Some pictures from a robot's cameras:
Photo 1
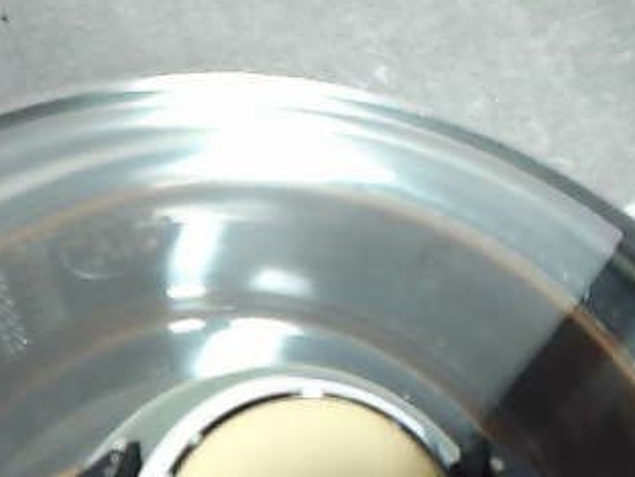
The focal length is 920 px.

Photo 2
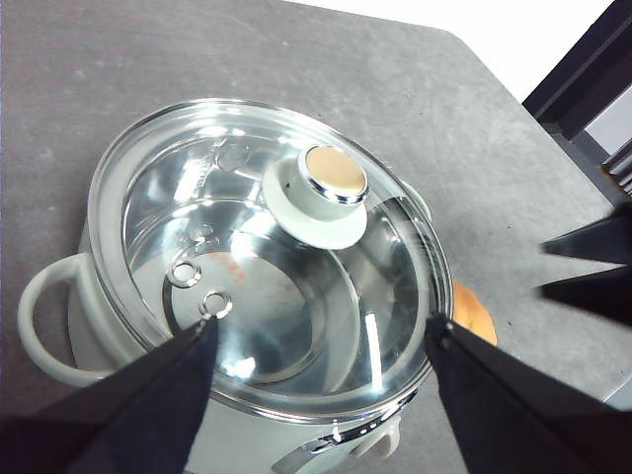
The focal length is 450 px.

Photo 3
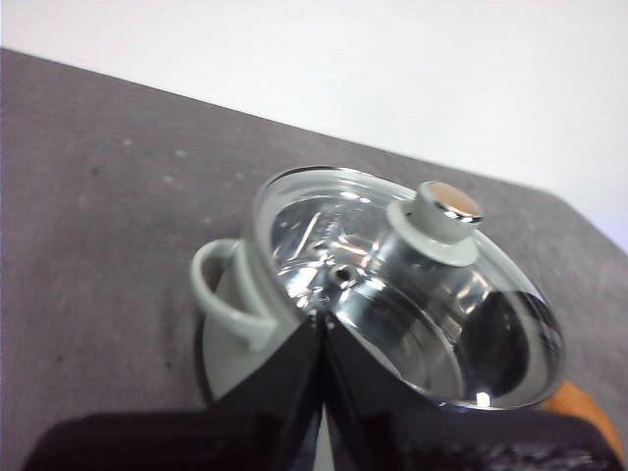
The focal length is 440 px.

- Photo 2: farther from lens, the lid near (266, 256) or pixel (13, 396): the lid near (266, 256)
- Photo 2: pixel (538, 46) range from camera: 51.9 inches
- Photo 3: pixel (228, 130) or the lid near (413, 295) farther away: pixel (228, 130)
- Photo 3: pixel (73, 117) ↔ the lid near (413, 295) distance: 18.4 inches
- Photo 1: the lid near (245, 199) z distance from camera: 8.4 inches
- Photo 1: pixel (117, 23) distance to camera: 15.5 inches
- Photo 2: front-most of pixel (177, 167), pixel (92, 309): pixel (92, 309)
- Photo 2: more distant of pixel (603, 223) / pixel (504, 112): pixel (504, 112)
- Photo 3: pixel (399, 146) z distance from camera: 36.1 inches
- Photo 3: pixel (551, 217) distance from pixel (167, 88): 32.4 inches
